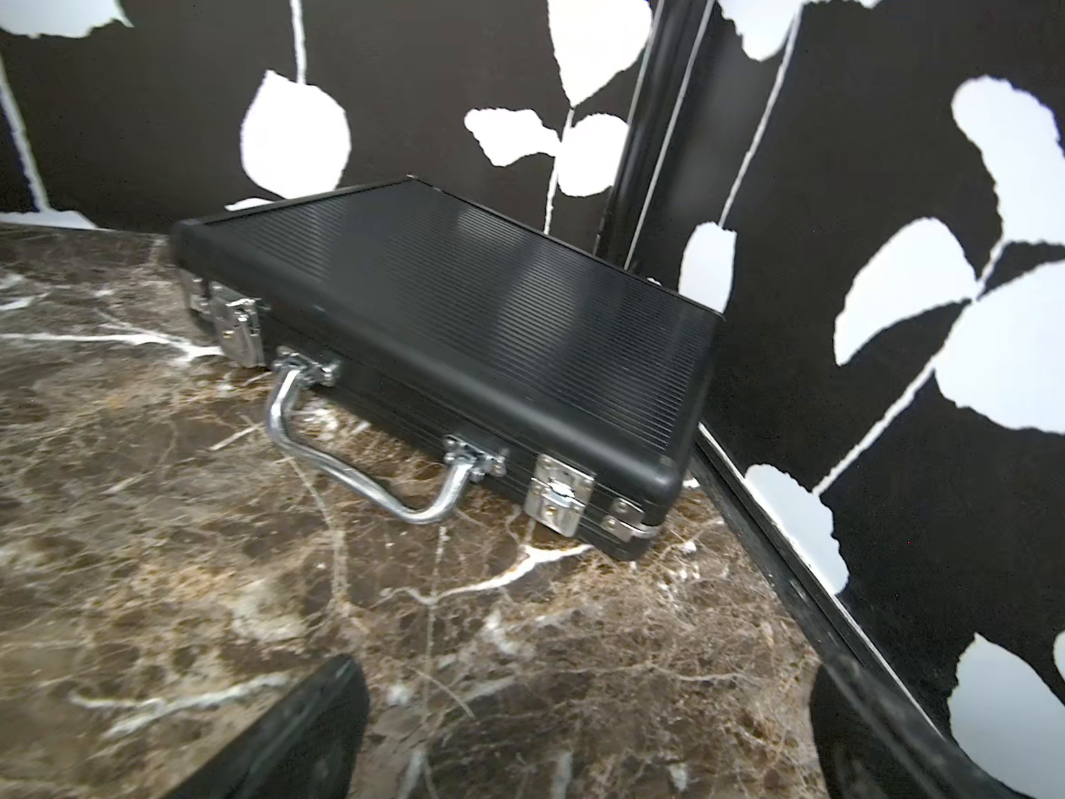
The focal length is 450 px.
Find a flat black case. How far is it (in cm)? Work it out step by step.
Location: (489, 328)
Endpoints: (169, 242), (686, 470)
Apparent size = sqrt((686 - 169)**2 + (470 - 242)**2) = 565 px
Actual size ~ 29.0 cm
Depth = focal length * actual size / apparent size = 450 * 29.0 / 565 = 23.1 cm
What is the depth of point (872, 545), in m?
0.301
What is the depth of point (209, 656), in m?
0.163
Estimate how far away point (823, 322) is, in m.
0.324
